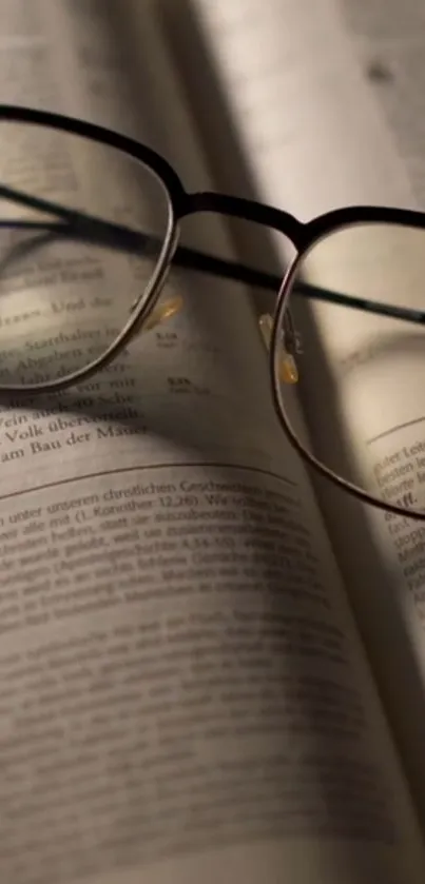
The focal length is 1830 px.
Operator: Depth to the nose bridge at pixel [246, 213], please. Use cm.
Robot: The nose bridge at pixel [246, 213] sits about 28.8 cm away.
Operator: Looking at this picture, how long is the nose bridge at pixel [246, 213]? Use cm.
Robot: Looks like 1.9 cm.
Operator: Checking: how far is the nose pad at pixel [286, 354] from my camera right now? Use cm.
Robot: Roughly 28.9 cm from the viewpoint.
